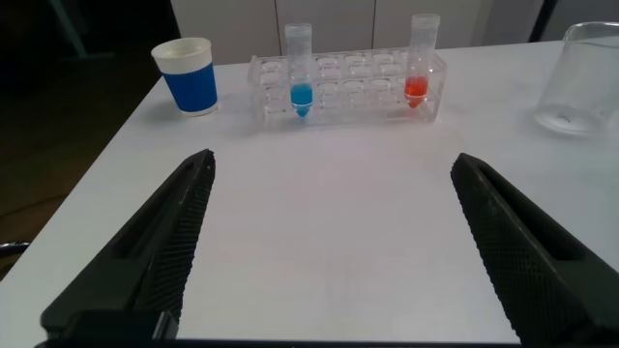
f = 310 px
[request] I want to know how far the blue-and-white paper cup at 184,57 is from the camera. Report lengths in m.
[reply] It's 0.393 m away.
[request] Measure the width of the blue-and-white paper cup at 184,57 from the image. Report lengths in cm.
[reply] About 6.2 cm, judging by the image.
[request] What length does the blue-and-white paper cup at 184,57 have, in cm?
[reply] It comes to about 10.7 cm.
